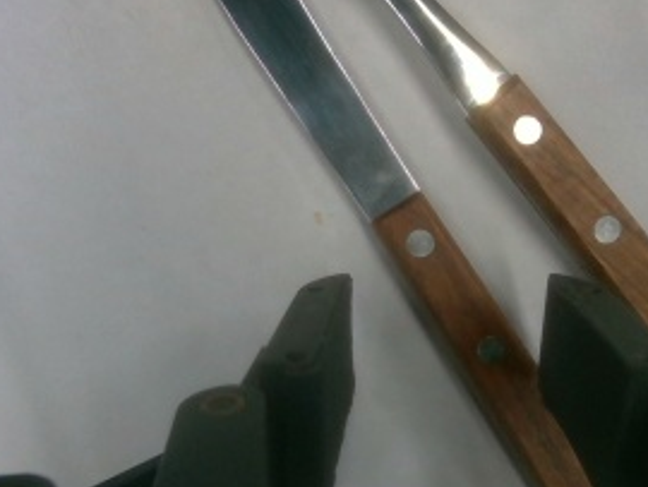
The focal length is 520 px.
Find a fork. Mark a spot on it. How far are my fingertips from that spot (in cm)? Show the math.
Where the fingertips would meet: pixel (441, 308), depth ≈ 11.2 cm
Fork: pixel (589, 217), depth ≈ 11.3 cm
Forward = object depth − fingertip depth = 11.3 − 11.2 = 0.1 cm
Right of the fingertips ≈ 3.2 cm
Down from the fingertips ≈ -2.0 cm
Total distance = √(forward² + right² + down²) = √(0.1² + 3.2² + (-2.0)²) = 3.8 cm
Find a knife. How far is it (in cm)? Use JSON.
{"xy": [457, 303], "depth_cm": 11.5}
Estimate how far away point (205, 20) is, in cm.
11.8
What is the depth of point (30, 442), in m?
0.121
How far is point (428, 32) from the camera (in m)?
0.120
